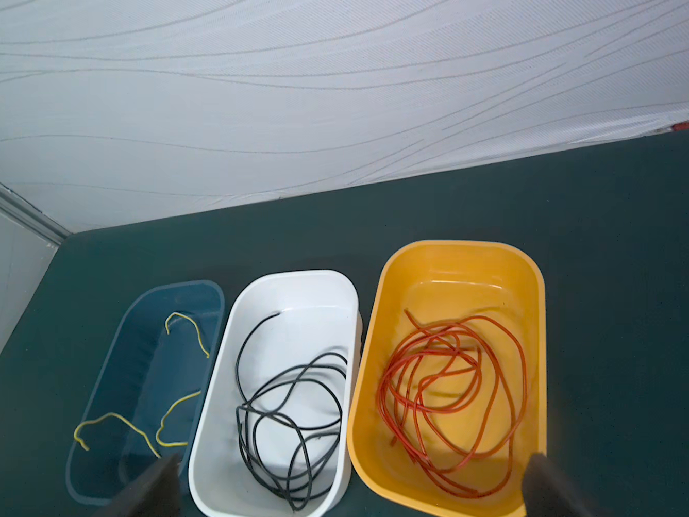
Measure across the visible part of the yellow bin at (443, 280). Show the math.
Physical size ≈ 24.6 cm
Edge pixels: (428, 513), (490, 243)
Apparent size = √((490 - 428)² + (513 - 243)²) = 277 px
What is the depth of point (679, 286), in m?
0.358
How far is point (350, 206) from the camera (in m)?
0.549
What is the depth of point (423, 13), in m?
0.383
